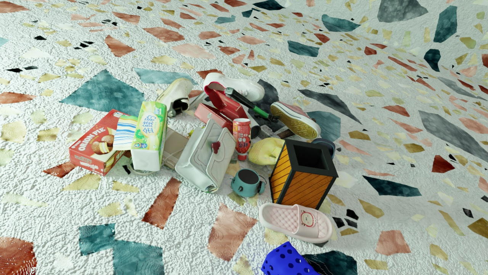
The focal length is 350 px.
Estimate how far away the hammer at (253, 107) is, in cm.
127.9
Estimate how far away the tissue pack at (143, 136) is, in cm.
104.4
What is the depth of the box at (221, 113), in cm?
125.8
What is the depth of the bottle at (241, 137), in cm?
118.4
